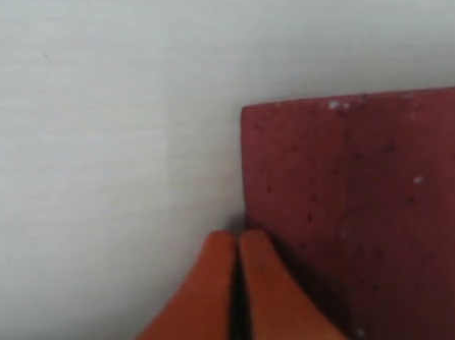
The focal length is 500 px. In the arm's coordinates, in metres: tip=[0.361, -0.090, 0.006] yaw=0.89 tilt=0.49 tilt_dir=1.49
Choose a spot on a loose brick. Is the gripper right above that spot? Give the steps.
Loose brick: pixel (417, 242)
Going straight down, the gripper lands at: (220, 256)
Offset right in the picture ~ 0.018 m
Offset up in the picture ~ 0.016 m
Picture right, in the arm's axes = (cos(yaw), sin(yaw)) = (cos(0.89), sin(0.89)) = (0.629, 0.777)
Picture up, in the arm's axes = (-sin(yaw), cos(yaw)) = (-0.777, 0.629)
Move = offset right * picture right + offset up * picture up = 0.018 * (0.629, 0.777) + 0.016 * (-0.777, 0.629) = (-0.001, 0.024) m
Goal = tip + move = (0.361, -0.090) + (-0.001, 0.024) = (0.360, -0.066) m
Length of the move = sqrt((-0.001)**2 + 0.024**2) = 0.024 m
Lined up (within 0.02 m)? 0.024 >= 0.02, so no
